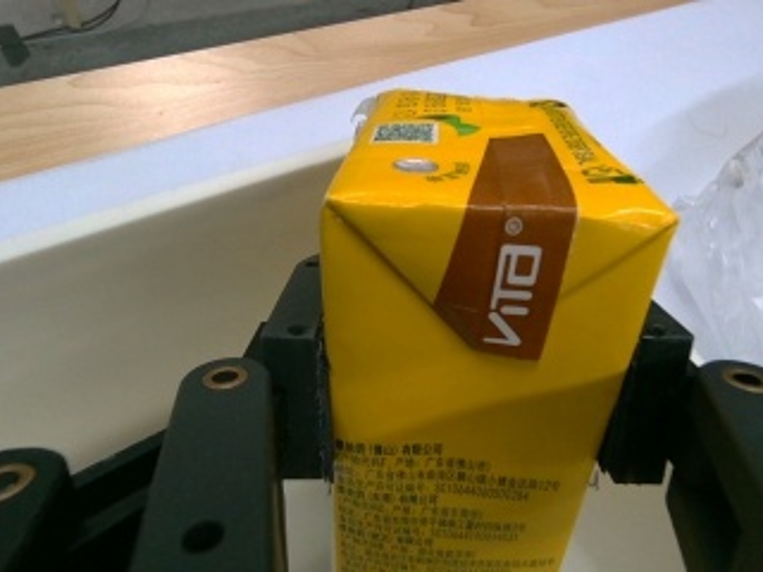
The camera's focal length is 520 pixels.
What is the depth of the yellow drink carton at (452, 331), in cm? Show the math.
Real size: about 4.2 cm
Edges: (325, 331), (637, 331)
Size in pixels = 637 - 325 = 312 px
Depth = focal length * real size / size in pixels = 520 * 4.2 / 312 = 7.0 cm
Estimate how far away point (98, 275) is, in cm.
10.0
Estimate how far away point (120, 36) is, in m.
1.254
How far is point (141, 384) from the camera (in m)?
0.134
